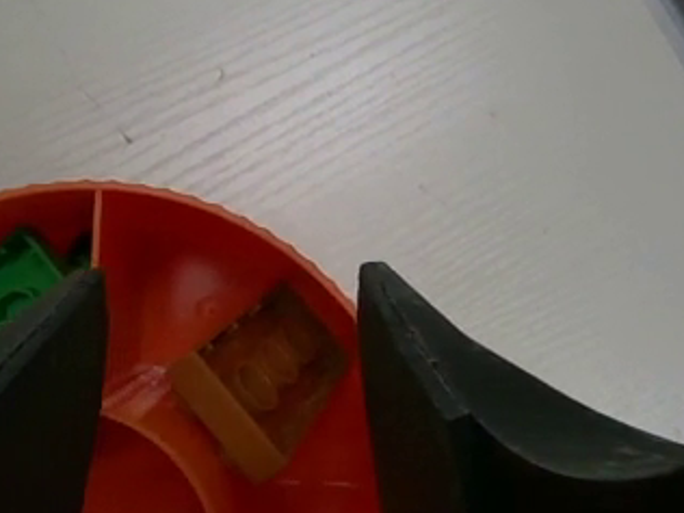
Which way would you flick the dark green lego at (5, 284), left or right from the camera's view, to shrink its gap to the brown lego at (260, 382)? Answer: right
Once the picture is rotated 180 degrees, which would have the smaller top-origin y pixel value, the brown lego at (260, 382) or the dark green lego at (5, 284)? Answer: the brown lego
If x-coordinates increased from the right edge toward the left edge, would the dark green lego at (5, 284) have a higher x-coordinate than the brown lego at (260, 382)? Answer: yes
